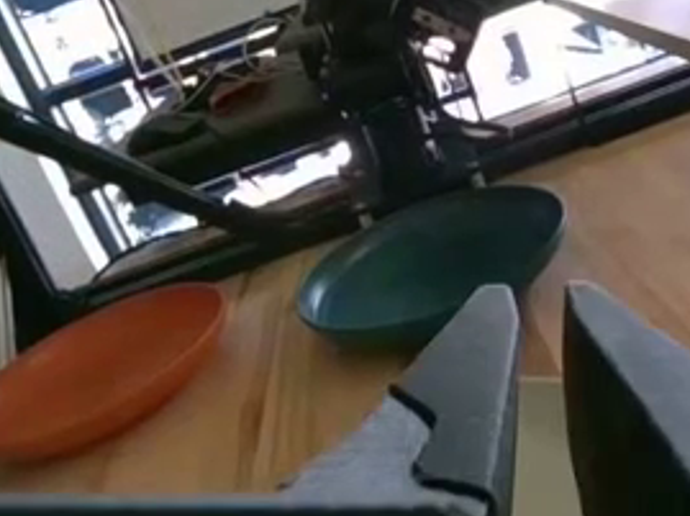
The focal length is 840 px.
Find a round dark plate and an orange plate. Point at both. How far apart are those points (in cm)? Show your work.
Round dark plate: at (388, 286), depth ≈ 61.3 cm
Orange plate: at (103, 370), depth ≈ 64.1 cm
Offset in the image plane ≈ 23.4 cm
Depth offset = 64.1 - 61.3 = 2.8 cm
Straight-line distance = √(offset in the image plane² + depth offset²) = √(23.4² + 2.8²) = 23.6 cm
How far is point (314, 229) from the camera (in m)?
0.774
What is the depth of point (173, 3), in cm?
179.9
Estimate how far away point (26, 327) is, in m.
0.762
